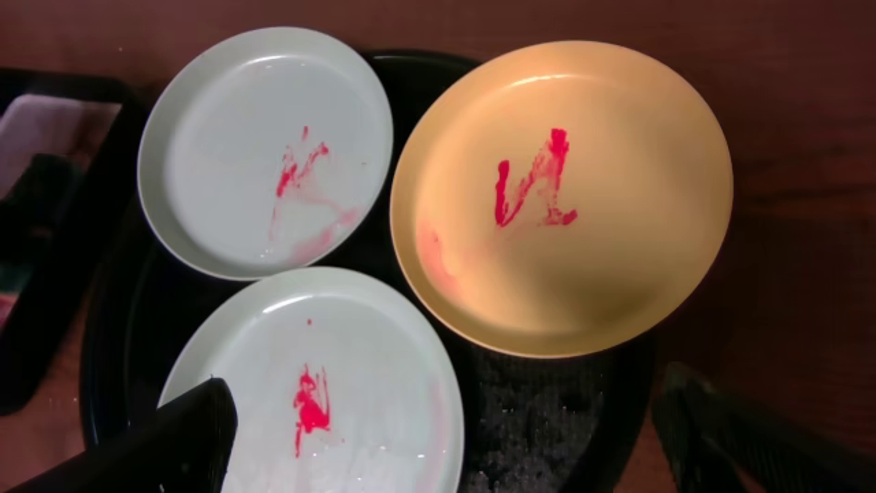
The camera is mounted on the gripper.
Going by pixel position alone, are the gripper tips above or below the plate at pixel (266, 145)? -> In the image, the gripper tips are below the plate at pixel (266, 145).
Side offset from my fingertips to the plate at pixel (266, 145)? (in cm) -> 12.3cm to the left, more or less.
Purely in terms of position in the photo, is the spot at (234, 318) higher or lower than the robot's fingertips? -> The spot at (234, 318) is higher in the photo.
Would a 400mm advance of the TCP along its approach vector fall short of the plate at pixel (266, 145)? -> no
